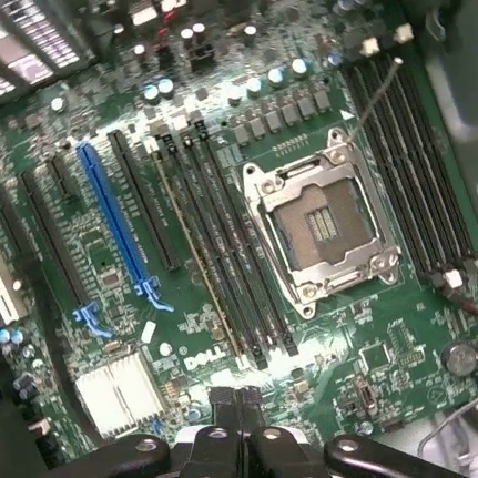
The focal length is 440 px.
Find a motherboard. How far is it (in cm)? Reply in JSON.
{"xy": [231, 205], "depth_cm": 26.5}
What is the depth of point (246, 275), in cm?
27.5
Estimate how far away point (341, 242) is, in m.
0.27
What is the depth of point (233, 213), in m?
0.27
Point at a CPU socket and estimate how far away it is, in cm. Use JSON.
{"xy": [317, 213], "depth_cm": 27.0}
